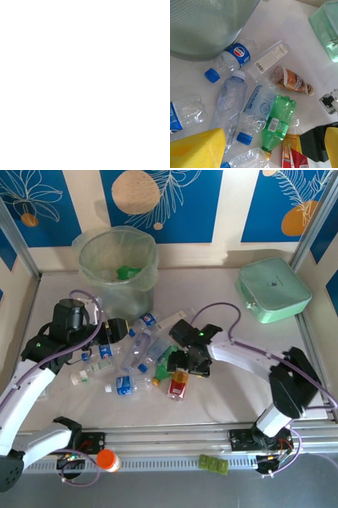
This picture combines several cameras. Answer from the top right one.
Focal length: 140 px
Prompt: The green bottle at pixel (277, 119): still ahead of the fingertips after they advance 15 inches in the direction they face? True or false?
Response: false

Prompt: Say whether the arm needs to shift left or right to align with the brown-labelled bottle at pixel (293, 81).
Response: right

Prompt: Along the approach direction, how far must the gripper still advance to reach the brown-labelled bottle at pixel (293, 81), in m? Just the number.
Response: 0.285

